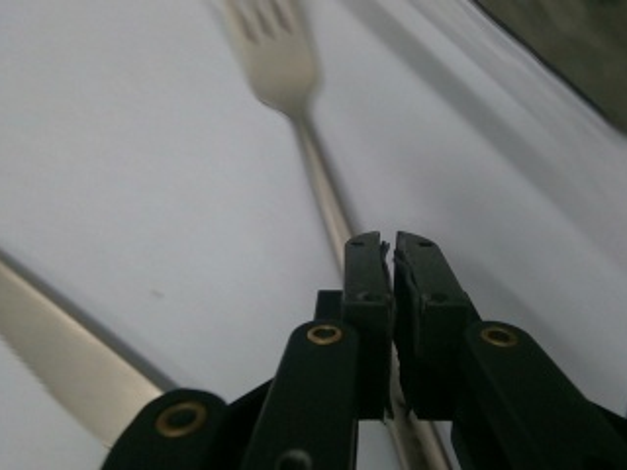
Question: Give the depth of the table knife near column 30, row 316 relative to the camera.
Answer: 13.3 centimeters

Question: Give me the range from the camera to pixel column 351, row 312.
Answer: 7.3 centimeters

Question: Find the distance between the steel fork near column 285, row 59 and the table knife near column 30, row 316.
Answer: 11.1 centimeters

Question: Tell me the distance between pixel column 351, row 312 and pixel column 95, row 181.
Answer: 10.5 centimeters

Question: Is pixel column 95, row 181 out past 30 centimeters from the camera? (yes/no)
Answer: No

